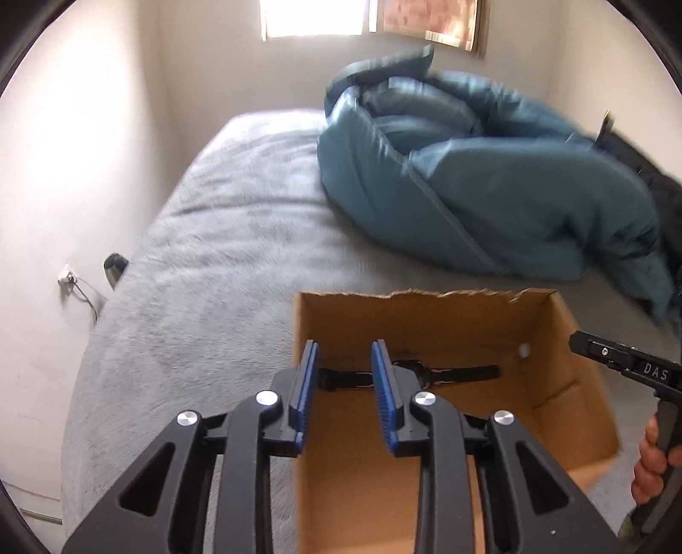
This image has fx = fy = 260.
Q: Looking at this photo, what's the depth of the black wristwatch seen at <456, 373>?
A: ~27.9 cm
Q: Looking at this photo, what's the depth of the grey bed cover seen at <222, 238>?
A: ~41.0 cm
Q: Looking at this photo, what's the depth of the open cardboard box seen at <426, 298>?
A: ~22.4 cm
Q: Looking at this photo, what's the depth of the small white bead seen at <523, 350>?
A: ~29.0 cm
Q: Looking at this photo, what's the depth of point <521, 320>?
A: ~26.5 cm
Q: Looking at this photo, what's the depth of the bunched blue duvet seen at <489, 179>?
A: ~32.6 cm
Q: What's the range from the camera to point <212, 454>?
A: ~6.2 cm
